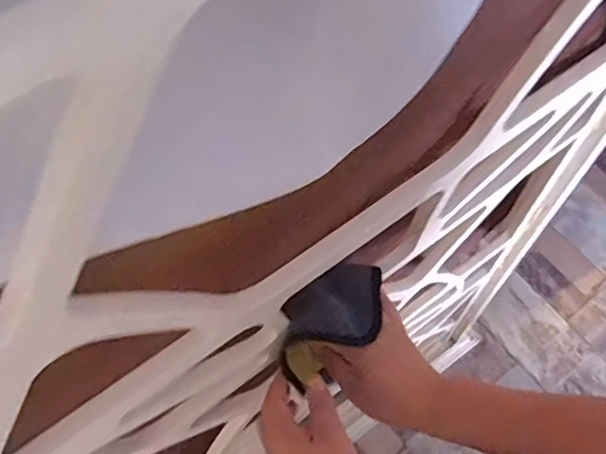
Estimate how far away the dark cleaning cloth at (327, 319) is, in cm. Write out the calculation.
Edge pixels: (280, 367), (381, 270)
True size: about 12.6 cm
Apparent size = sqrt((381 - 280)^2 + (367 - 270)^2) = 140 px
Focal length: about 580 px
Depth = focal length * true size / apparent size = 580 * 12.6 / 140 = 52.2 cm
